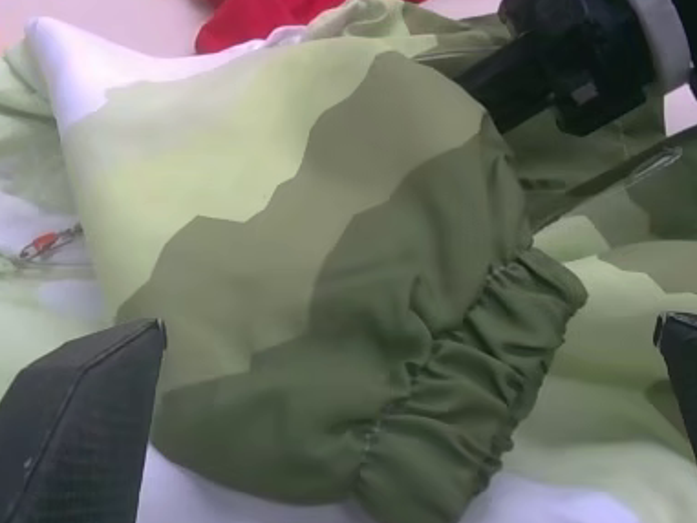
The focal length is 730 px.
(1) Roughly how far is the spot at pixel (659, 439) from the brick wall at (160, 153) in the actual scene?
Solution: Not in this picture
